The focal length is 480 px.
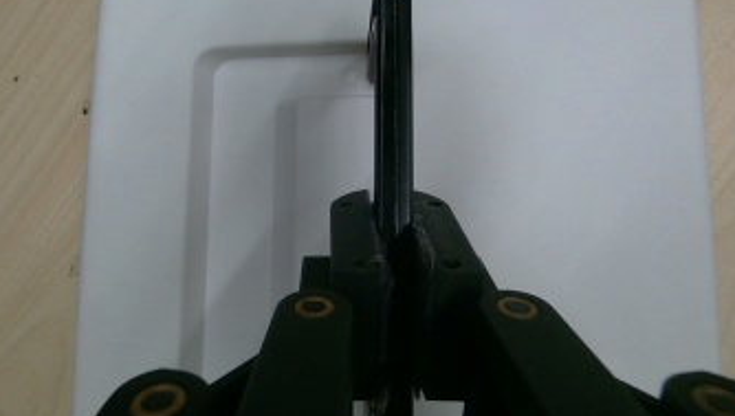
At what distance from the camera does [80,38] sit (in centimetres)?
18.1

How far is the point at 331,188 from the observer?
0.404ft

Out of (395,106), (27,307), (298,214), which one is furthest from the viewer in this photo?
(27,307)

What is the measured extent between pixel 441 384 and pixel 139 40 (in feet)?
0.408

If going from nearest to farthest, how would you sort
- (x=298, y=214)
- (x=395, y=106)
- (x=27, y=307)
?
1. (x=395, y=106)
2. (x=298, y=214)
3. (x=27, y=307)

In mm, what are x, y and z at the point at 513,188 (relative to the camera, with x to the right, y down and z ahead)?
(35, -5, 117)

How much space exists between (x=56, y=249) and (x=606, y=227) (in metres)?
0.193

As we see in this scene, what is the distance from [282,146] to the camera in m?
0.127

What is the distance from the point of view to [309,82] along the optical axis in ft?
0.416

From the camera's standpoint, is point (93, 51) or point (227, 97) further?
point (93, 51)

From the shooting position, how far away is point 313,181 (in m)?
0.124

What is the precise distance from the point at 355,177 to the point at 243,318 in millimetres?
48

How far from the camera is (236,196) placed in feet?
0.421

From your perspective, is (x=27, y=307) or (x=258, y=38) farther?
(x=27, y=307)

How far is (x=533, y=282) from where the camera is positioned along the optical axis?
117mm

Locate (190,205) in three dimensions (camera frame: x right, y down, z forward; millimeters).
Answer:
(-48, -1, 128)

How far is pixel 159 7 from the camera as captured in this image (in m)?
0.135

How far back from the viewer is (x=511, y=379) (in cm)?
6.2

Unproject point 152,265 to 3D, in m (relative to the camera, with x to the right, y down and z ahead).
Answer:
(-0.059, 0.016, 0.128)

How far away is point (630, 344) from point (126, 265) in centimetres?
13.9

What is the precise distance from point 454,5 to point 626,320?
10.1cm

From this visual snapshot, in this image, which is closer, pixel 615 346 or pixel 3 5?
pixel 615 346
